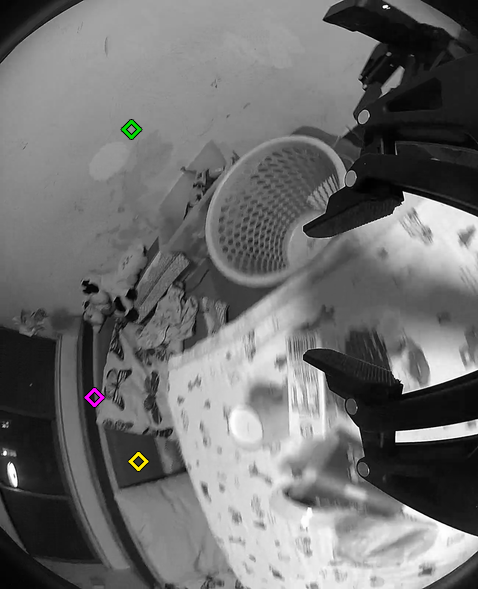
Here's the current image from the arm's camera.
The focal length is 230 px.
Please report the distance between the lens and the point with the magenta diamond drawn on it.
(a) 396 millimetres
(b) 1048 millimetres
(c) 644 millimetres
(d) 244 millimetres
(b)
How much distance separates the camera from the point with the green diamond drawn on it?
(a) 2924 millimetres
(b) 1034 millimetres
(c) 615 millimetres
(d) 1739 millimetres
(c)
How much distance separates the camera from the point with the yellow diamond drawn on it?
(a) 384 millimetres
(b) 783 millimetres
(b)
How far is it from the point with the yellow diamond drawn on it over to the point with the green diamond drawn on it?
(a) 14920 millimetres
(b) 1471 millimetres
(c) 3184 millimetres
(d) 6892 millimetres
(b)
